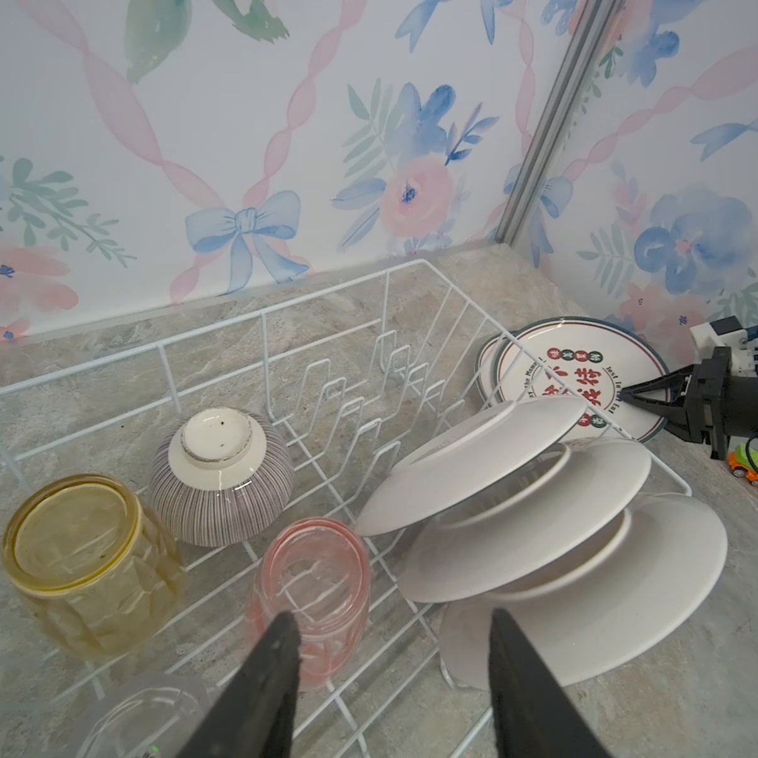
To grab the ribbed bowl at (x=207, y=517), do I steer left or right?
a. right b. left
b
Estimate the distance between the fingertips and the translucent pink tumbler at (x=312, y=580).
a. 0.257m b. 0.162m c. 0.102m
b
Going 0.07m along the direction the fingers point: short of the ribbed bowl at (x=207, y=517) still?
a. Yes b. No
a
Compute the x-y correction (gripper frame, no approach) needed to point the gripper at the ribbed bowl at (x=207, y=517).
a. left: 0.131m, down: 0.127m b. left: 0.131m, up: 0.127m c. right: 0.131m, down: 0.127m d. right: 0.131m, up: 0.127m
a
